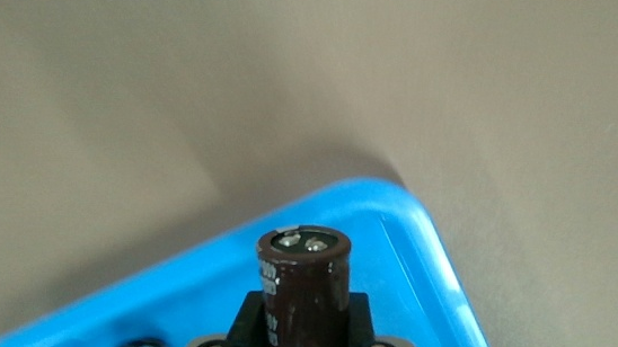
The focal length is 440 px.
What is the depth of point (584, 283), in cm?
24.6
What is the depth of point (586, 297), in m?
0.248
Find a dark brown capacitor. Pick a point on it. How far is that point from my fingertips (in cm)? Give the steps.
Where the fingertips would meet: at (306, 333), depth ≈ 16.4 cm
Dark brown capacitor: at (303, 259), depth ≈ 12.4 cm
Forward = object depth − fingertip depth = 12.4 − 16.4 = -4.0 cm
Right of the fingertips ≈ 0.2 cm
Down from the fingertips ≈ -3.6 cm
Straight-line distance = √(forward² + right² + down²) = √((-4.0)² + 0.2² + (-3.6)²) = 5.4 cm
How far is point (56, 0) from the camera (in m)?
0.224
